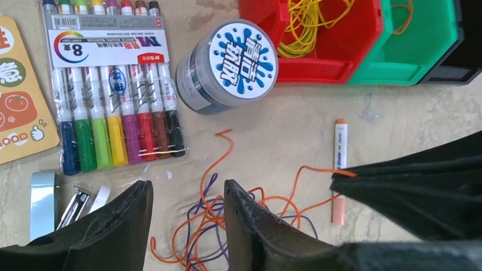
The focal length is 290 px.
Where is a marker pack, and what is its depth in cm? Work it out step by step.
Position in the image: (114, 96)
Endpoints: (52, 86), (169, 70)
Apparent size = √((169 − 52)² + (86 − 70)²) = 118 px
True size ≈ 9.4 cm
Depth = focal length × true size / apparent size = 290 × 9.4 / 118 = 23.1 cm
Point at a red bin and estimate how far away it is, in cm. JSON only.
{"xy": [329, 65], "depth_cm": 28.7}
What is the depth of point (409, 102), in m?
0.402
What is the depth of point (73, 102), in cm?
22.3
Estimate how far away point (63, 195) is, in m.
0.224
